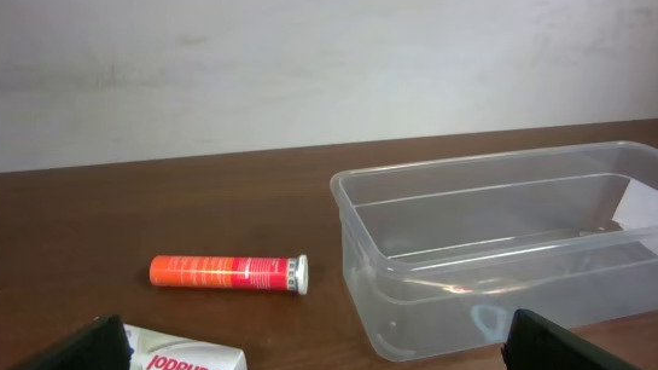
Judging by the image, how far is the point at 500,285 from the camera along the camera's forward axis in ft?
0.88

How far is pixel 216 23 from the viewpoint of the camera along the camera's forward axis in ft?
1.78

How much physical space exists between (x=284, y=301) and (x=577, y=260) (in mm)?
228

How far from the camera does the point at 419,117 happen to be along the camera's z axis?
26.45 inches

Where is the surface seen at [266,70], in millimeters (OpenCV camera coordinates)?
(-93, -169, 583)

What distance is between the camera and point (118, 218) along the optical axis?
0.46 m

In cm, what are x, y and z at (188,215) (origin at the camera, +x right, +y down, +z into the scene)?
(-16.7, 3.7, 46.1)

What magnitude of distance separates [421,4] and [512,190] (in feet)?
1.13

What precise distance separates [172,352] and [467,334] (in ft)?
0.69

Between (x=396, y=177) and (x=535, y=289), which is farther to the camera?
(x=396, y=177)

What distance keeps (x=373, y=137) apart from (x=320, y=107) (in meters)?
0.11

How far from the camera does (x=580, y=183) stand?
0.40 m

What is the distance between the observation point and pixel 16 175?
0.55 metres

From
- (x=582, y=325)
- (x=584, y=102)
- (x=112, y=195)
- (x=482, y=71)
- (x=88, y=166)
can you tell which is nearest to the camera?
(x=582, y=325)

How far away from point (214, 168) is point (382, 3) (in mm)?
343

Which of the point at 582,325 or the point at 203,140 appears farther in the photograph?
the point at 203,140

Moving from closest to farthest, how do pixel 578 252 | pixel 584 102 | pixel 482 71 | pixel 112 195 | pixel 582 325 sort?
1. pixel 578 252
2. pixel 582 325
3. pixel 112 195
4. pixel 482 71
5. pixel 584 102

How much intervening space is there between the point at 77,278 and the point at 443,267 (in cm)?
33.4

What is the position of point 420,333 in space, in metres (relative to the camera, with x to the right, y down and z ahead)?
(0.064, 0.104, 0.273)

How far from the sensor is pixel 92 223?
0.44 m

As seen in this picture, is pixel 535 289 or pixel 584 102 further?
pixel 584 102

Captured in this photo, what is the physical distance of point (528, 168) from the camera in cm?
37.9

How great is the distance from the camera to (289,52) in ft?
1.90
